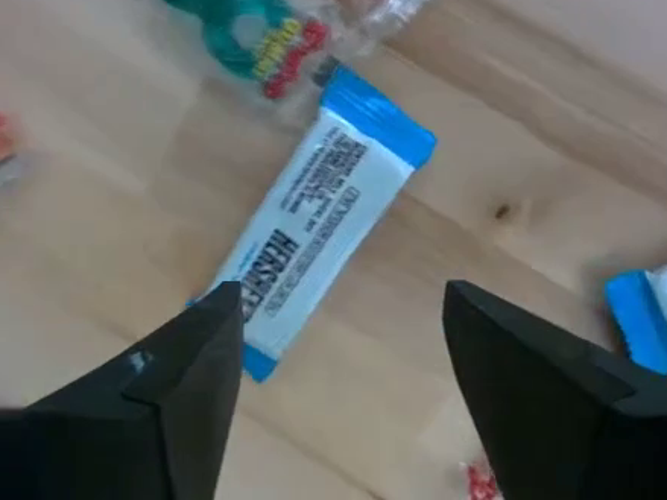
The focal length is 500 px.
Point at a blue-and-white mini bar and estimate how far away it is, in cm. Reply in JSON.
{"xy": [316, 242], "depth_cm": 14.0}
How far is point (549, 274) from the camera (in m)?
0.144
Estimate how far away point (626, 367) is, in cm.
6.9
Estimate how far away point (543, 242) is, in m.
0.142
